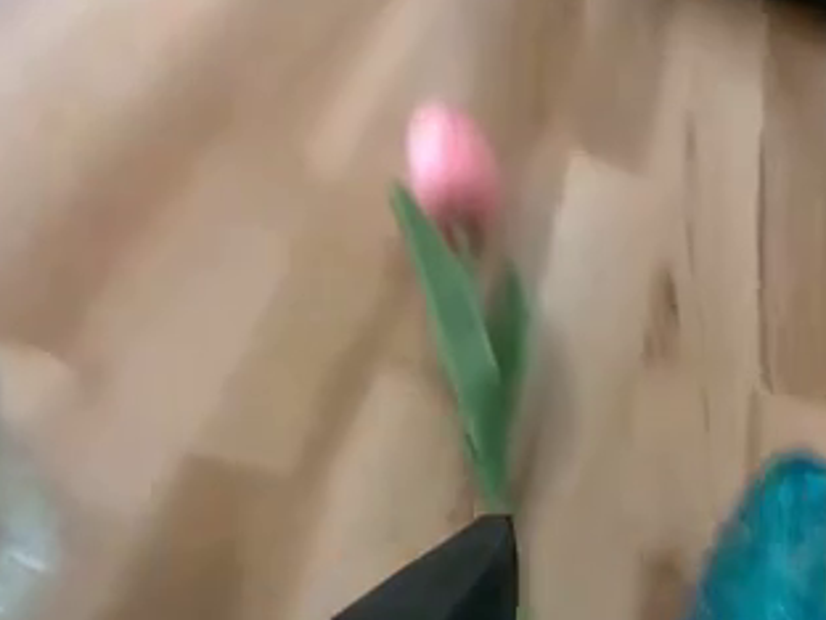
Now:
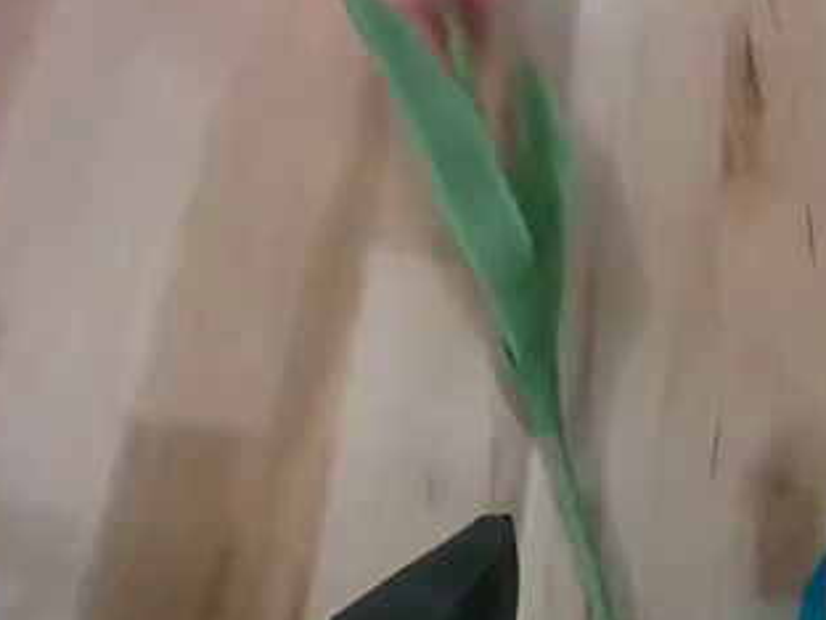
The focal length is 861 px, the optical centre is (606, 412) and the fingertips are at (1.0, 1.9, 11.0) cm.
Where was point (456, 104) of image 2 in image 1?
[457, 274]
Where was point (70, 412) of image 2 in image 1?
[142, 442]
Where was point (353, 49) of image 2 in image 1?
[391, 231]
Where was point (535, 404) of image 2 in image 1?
[485, 485]
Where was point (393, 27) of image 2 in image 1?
[421, 222]
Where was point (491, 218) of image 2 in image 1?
[471, 350]
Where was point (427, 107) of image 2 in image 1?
[437, 273]
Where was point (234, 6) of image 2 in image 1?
[313, 198]
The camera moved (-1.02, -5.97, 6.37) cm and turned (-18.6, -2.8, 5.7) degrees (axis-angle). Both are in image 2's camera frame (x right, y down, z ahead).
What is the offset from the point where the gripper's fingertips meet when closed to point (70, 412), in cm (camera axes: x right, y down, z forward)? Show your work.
Match in image 1: (142, 442)
Lens distortion: small
Corrected for the turn = (142, 442) rotated by (18.6, 2.8, -5.7) degrees = (172, 204)
Shift in y = 204 - 412 = -208 px
Pixels from centre = 204 - 412 = -208 px
Depth = (focal length * move down - pixels from centre * move ahead) / shift = (861 * (-5.97) - (-208) * 6.37) / (-208) = (-5140.17 - (-1324.96)) / (-208) = -3815.21 / (-208) = 18.3 cm
Right of the camera = (x - centre x) * depth / focal length = (70 - 606) * 18.3 / 861 = -11.4 cm
Down from the camera = (y - centre y) * depth / focal length = (412 - 412) * 18.3 / 861 = 0.0 cm
Offset = (right, down, depth) - fingertips = (-11.4, 0.0, 18.3) - (1.0, 1.9, 11.0) = (-12.4, -1.9, 7.3) cm
If I closed now, would that point be between the fingertips? no
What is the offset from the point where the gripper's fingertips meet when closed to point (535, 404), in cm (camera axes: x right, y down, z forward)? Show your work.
Match in image 1: (485, 485)
Lens distortion: small
Corrected for the turn = (485, 485) rotated by (18.6, 2.8, -5.7) degrees = (519, 212)
Shift in y = 212 - 404 = -192 px
Pixels from centre = 212 - 412 = -200 px
Depth = (focal length * move down - pixels from centre * move ahead) / shift = (861 * (-5.97) - (-200) * 6.37) / (-192) = (-5140.17 - (-1274)) / (-192) = -3866.17 / (-192) = 20.1 cm
Right of the camera = (x - centre x) * depth / focal length = (535 - 606) * 20.1 / 861 = -1.7 cm
Down from the camera = (y - centre y) * depth / focal length = (404 - 412) * 20.1 / 861 = -0.2 cm
Offset = (right, down, depth) - fingertips = (-1.7, -0.2, 20.1) - (1.0, 1.9, 11.0) = (-2.7, -2.1, 9.1) cm
If I closed now, would that point be between the fingertips? no
